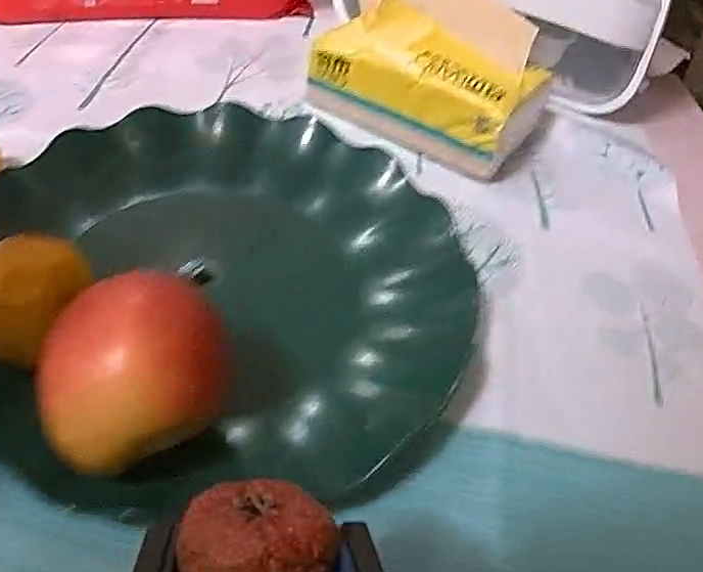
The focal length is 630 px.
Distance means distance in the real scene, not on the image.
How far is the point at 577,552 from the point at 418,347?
0.105m

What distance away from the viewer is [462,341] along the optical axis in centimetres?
24.6

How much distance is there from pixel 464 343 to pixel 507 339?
0.167 ft

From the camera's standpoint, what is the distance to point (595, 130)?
44.4 cm

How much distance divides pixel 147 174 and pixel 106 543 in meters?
0.198

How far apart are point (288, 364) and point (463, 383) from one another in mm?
76

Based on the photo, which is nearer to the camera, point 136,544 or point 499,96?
point 136,544

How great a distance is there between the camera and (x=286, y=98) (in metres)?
0.408

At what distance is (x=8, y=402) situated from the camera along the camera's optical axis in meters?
0.207

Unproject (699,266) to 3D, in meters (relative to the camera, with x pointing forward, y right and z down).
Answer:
(0.357, 0.224, -0.020)

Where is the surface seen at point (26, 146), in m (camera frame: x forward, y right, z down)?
(0.343, -0.196, -0.092)

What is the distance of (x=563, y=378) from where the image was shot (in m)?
0.275

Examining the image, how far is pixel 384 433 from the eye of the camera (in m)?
0.217

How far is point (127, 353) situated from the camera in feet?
0.569

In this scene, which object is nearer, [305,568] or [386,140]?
[305,568]

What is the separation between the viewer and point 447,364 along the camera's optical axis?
9.36 inches

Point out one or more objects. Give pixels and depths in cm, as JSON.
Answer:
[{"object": "red-yellow apple", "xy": [135, 372], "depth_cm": 17.3}, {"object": "small rough red-brown fruit", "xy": [256, 560], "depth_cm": 9.5}, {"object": "yellow tissue pack", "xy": [420, 82], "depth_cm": 35.4}, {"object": "bowl", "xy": [355, 246], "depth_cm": 30.2}, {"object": "yellow-orange fruit", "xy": [25, 299], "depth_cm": 20.0}]

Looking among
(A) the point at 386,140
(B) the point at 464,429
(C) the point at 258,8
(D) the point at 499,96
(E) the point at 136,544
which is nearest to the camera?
(E) the point at 136,544
